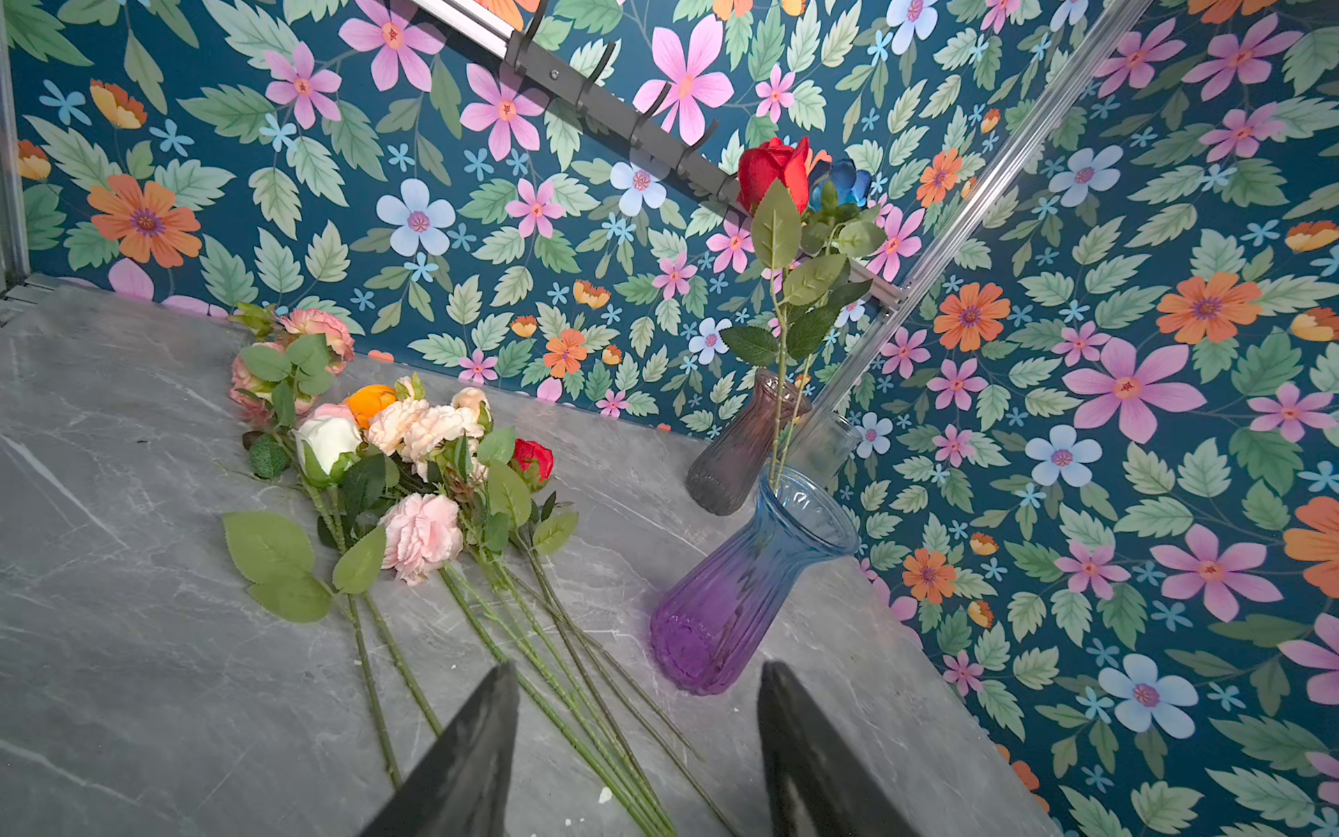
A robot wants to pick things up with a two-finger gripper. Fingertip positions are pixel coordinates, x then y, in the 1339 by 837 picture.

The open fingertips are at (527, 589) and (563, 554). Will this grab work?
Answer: No

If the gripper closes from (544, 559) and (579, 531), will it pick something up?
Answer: Yes

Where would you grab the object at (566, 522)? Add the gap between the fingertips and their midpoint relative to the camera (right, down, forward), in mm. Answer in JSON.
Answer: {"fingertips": [[540, 518], [572, 549]], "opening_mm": 46, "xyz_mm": [-91, 108, 491]}

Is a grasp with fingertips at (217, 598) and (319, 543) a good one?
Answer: Yes

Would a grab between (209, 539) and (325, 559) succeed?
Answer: Yes

